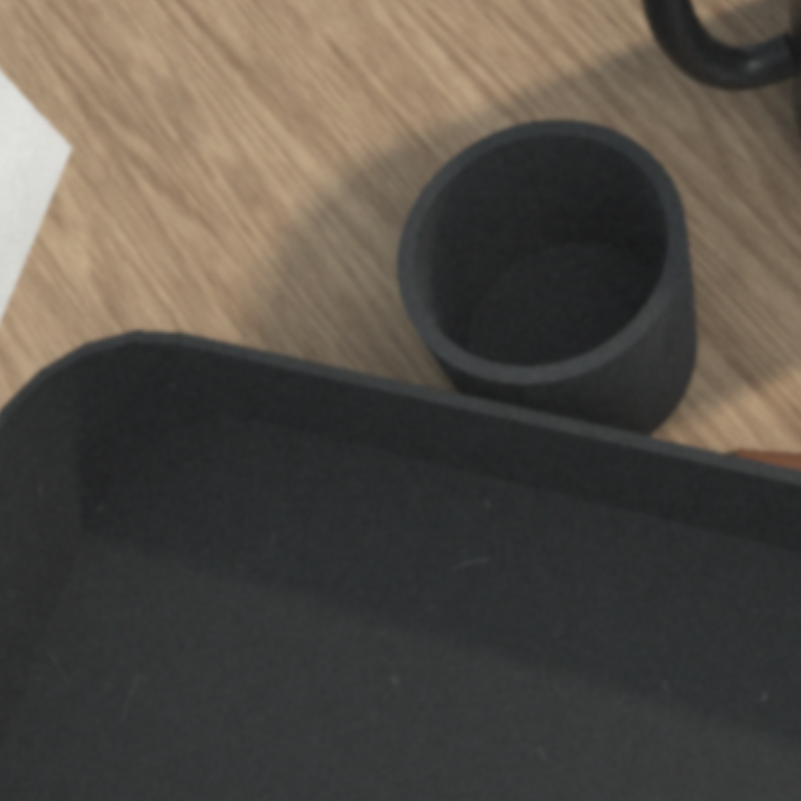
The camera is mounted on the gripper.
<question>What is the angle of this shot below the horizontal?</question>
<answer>Around 62°.</answer>
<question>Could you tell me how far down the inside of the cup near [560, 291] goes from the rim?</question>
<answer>Around 4.3 cm.</answer>
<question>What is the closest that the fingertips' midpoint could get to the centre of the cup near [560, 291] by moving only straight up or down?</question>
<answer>Around 14.3 cm.</answer>
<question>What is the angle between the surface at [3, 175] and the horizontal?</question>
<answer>Around 90°.</answer>
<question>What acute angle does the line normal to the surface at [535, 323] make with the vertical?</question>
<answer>Around 0°.</answer>
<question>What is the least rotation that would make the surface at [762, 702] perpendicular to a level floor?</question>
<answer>Around 90°.</answer>
